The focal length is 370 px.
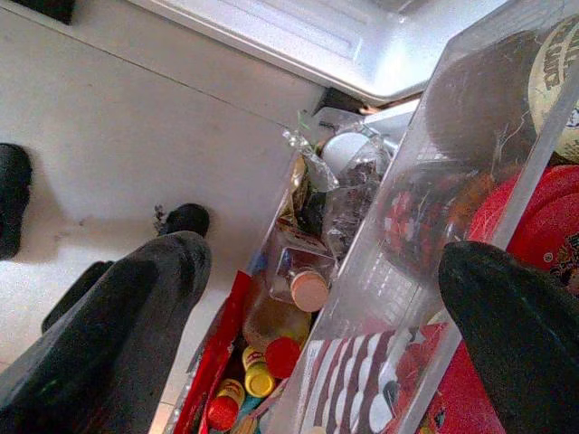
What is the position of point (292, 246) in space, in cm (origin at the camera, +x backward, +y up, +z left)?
(-45.5, -4.0, -0.5)

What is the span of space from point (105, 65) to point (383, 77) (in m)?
0.445

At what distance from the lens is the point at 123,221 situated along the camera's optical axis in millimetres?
647

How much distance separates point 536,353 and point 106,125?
0.673m

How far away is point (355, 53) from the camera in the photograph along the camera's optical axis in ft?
1.824

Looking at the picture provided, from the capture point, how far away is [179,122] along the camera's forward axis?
2.071ft

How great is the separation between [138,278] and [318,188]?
1.451ft

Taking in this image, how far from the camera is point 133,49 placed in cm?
59.6

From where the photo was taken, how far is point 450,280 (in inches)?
3.73

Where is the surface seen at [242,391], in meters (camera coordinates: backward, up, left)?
(-0.411, -0.199, 0.052)

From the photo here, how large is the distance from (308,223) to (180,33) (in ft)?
1.259

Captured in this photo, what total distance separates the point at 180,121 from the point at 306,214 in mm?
288

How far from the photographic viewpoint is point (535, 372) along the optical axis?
6.8 cm

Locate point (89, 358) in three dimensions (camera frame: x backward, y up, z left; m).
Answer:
(-0.056, -0.022, 0.030)

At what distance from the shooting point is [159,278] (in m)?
0.073

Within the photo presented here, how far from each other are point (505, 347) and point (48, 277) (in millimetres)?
746

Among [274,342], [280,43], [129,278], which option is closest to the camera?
[129,278]

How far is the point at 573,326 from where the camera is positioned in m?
0.064

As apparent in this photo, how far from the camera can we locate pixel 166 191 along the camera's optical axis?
65.0 centimetres

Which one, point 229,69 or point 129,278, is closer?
point 129,278

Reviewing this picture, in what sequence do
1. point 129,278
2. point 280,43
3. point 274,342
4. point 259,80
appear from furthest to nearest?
1. point 259,80
2. point 280,43
3. point 274,342
4. point 129,278

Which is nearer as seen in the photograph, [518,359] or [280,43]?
[518,359]

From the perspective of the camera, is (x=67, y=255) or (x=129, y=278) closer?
(x=129, y=278)
